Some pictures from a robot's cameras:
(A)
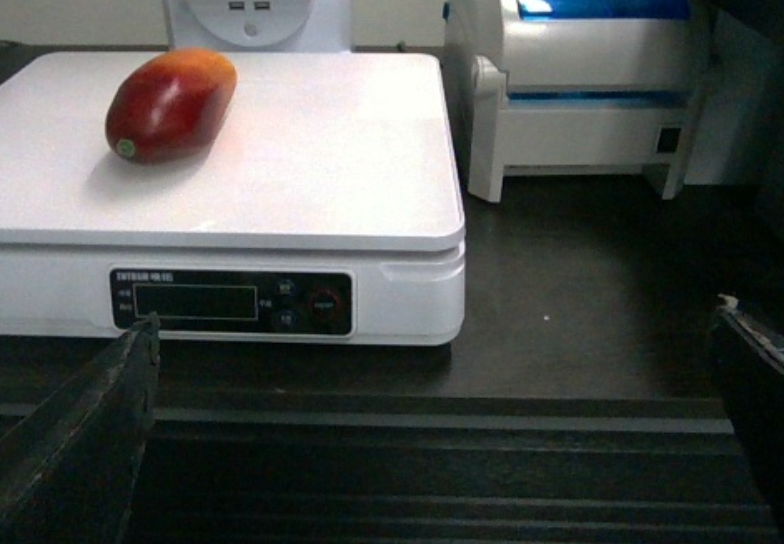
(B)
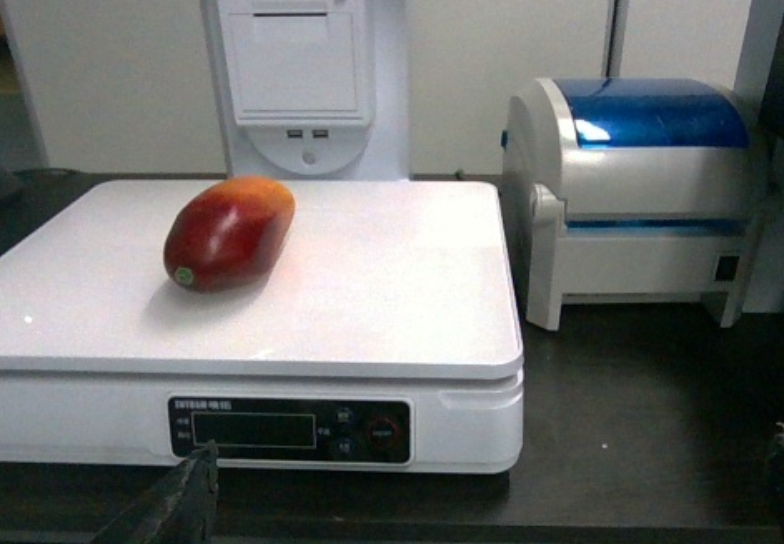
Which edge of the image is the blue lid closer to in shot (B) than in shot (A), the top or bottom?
bottom

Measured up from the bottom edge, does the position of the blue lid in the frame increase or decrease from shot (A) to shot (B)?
decrease

